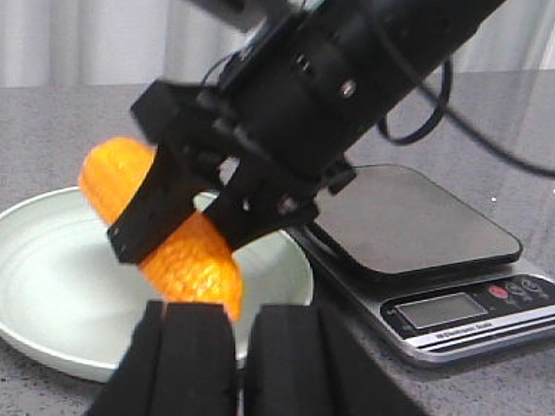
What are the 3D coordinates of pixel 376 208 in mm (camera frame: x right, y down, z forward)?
(69, 0, 498)

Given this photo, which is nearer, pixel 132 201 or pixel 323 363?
pixel 323 363

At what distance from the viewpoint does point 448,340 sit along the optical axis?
0.40m

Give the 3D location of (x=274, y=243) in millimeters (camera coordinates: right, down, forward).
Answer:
(-2, 23, 455)

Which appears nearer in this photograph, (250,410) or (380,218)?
(250,410)

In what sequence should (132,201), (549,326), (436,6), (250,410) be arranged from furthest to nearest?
(549,326) → (132,201) → (436,6) → (250,410)

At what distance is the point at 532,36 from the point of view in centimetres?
110.5

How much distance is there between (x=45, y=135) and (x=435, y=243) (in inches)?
14.24

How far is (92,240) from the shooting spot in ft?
1.50

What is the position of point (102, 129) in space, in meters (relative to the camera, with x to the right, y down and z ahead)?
(-0.166, -0.074, 0.659)

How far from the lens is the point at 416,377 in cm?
39.5

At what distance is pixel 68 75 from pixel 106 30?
2.58 inches

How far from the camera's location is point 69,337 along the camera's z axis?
1.218 feet

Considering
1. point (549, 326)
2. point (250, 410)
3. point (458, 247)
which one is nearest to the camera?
point (250, 410)

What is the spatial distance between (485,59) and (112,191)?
2.754ft

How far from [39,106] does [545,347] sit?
506 millimetres

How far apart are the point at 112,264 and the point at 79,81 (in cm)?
40.3

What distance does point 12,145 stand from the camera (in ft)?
1.96

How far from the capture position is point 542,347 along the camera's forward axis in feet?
1.44

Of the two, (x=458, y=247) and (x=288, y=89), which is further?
(x=458, y=247)

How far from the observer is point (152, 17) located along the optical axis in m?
0.77

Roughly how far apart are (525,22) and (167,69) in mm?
588

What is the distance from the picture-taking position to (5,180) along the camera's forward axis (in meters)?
0.54
